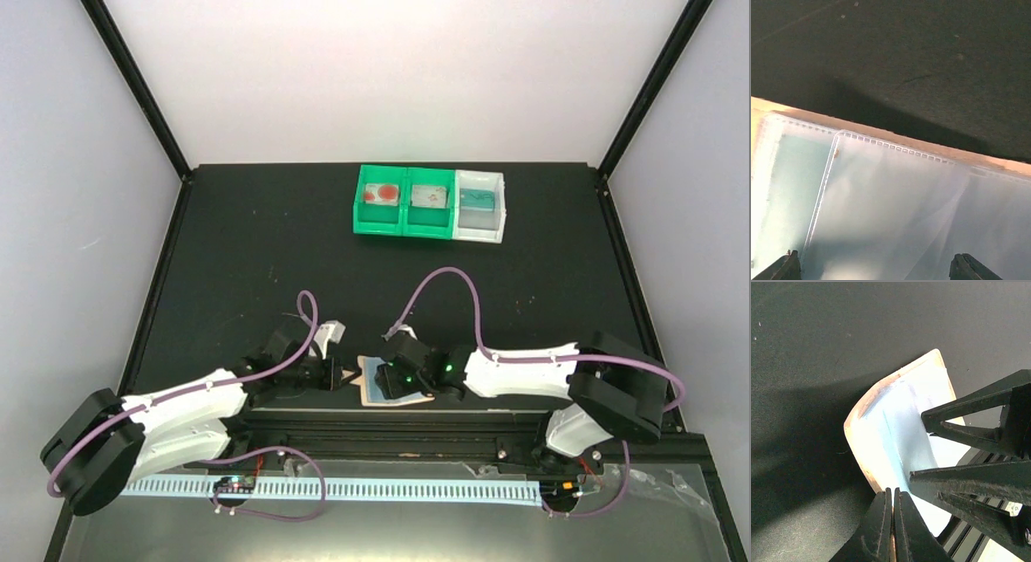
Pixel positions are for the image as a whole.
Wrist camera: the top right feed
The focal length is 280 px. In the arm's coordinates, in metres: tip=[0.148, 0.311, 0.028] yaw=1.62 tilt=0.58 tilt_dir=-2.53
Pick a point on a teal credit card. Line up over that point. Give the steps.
Teal credit card: pixel (789, 189)
Spot straight below the gripper: (878, 267)
Gap right in the picture ≈ -0.028 m
Gap up in the picture ≈ 0.027 m
Picture right, in the arm's axes = (cos(yaw), sin(yaw)) = (cos(1.62), sin(1.62)) = (-0.049, 0.999)
Picture up, in the arm's axes = (-sin(yaw), cos(yaw)) = (-0.999, -0.049)
Move = gap right × picture right + gap up × picture up = -0.028 × (-0.049, 0.999) + 0.027 × (-0.999, -0.049) = (-0.026, -0.029) m
New position = tip + move = (0.148, 0.311) + (-0.026, -0.029) = (0.122, 0.282) m
Distance to move = √((-0.026)² + (-0.029)²) = 0.039 m
Lined up to begin with (within 0.02 m)? 0.039 ≥ 0.02, so no
